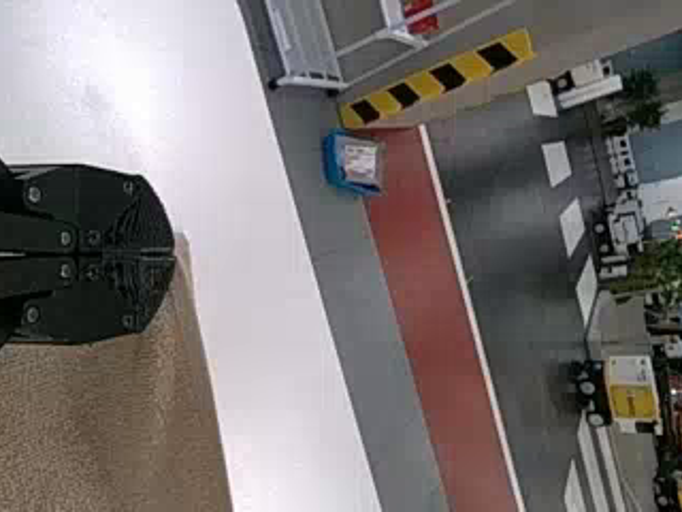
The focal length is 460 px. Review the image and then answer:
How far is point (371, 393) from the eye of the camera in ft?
6.160

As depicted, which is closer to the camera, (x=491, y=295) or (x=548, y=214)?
(x=491, y=295)

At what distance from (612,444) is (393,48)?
6.086 meters

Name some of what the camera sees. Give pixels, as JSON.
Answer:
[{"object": "towel", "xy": [90, 425]}]

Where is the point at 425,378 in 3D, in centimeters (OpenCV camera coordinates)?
(41.1, 60.3, 228.2)

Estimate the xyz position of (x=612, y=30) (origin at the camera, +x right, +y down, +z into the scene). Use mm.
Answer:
(967, -802, 1652)

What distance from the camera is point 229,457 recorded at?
0.970ft

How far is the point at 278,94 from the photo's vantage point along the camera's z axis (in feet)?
5.686

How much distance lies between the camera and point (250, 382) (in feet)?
1.051

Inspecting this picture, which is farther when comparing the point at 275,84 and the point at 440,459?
the point at 440,459

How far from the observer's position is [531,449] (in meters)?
3.439

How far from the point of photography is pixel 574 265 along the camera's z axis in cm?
622.6

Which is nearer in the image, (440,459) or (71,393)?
(71,393)

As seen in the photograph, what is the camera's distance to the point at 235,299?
1.055 feet

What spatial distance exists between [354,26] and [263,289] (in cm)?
182.9

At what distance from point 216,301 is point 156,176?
0.090 m

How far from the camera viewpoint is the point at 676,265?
766.6cm

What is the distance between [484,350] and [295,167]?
6.338 feet
